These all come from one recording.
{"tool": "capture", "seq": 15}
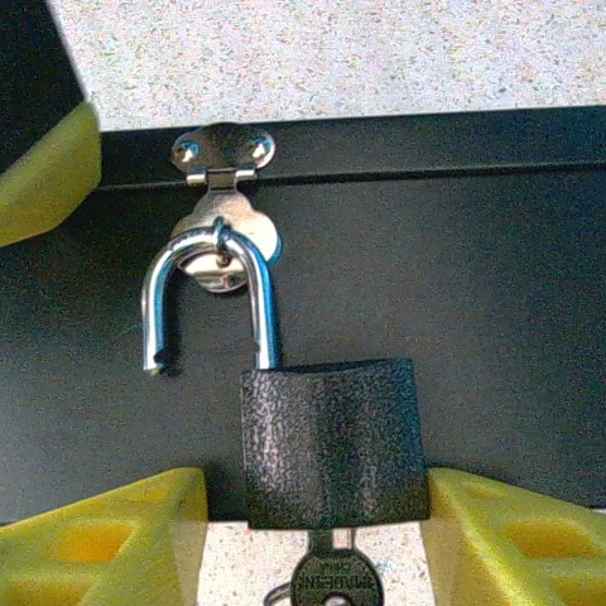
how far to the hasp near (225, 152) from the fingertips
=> 74 mm
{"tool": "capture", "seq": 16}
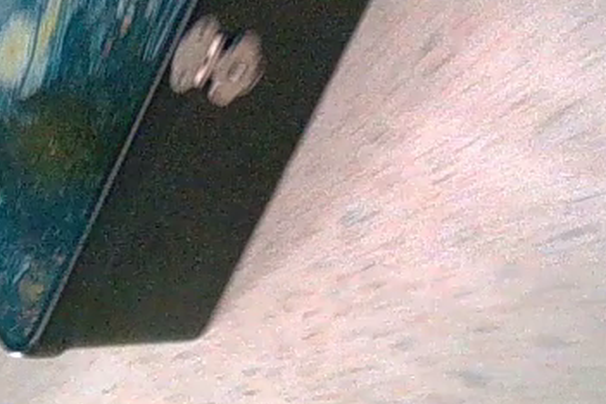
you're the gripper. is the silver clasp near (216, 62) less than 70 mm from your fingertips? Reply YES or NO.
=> NO
